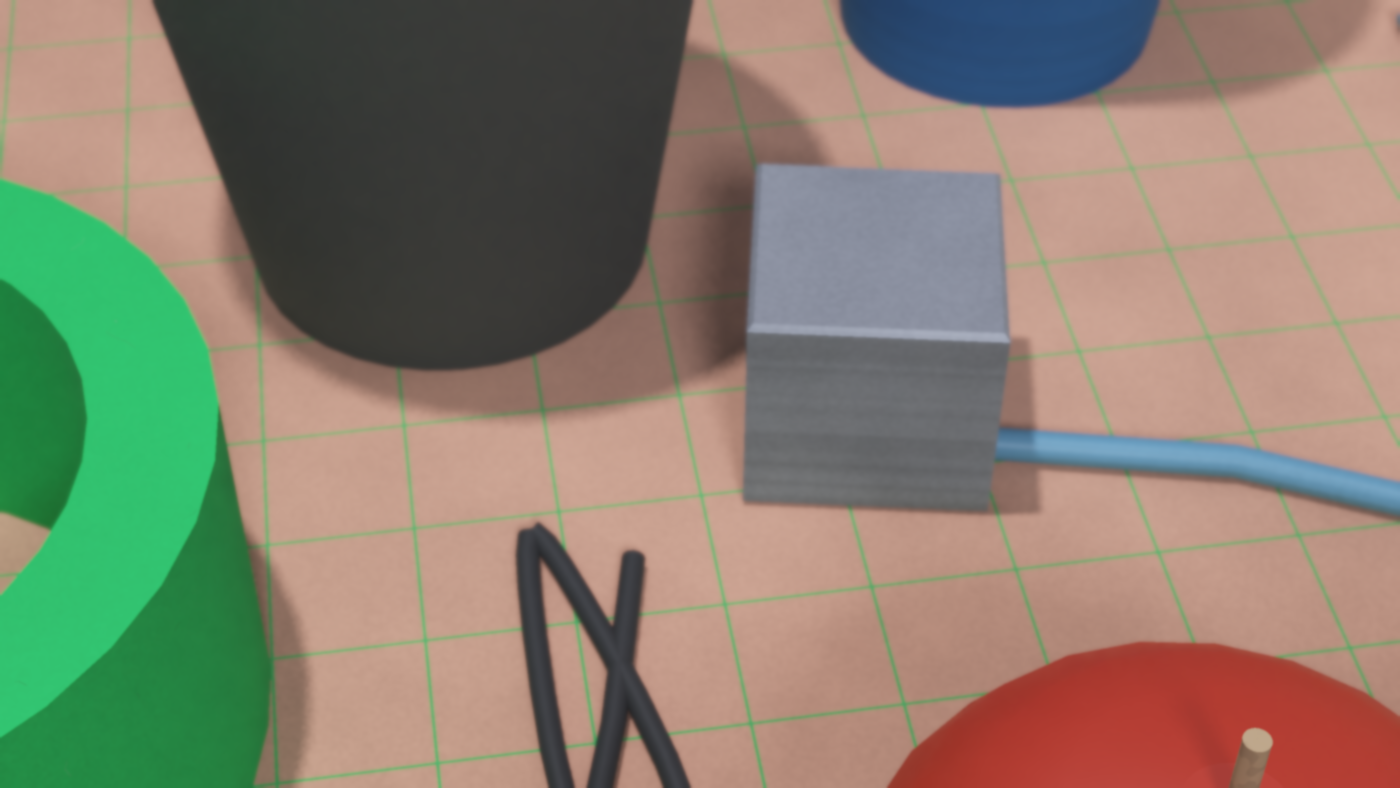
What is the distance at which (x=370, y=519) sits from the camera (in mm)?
317

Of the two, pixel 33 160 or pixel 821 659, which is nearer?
pixel 821 659

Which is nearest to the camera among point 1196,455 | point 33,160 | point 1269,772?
point 1269,772

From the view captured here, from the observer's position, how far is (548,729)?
0.288m

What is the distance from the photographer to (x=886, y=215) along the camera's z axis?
311 millimetres

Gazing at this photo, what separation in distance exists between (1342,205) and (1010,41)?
0.189 feet

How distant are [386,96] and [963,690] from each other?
4.09 inches

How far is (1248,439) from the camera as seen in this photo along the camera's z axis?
0.329m

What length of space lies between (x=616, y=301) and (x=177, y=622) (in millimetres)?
111

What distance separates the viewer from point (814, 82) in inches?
15.20

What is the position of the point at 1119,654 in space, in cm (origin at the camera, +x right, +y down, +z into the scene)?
(4.1, 2.5, 22.8)

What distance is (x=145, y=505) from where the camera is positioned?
0.254 metres

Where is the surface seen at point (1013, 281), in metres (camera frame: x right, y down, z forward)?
(0.047, -0.017, 0.352)

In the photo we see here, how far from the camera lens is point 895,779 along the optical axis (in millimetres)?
231

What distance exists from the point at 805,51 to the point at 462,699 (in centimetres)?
14.4

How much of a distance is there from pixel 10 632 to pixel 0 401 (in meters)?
0.065

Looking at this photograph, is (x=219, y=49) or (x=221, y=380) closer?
(x=219, y=49)

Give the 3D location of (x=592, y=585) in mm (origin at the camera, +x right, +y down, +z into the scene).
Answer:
(-14, 25, 309)

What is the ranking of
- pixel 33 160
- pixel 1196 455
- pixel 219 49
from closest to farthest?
pixel 219 49 → pixel 1196 455 → pixel 33 160

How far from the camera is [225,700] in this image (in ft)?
0.890

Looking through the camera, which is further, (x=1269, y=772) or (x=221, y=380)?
(x=221, y=380)

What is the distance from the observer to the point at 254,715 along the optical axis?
0.285 meters

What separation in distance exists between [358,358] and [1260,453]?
0.128 meters
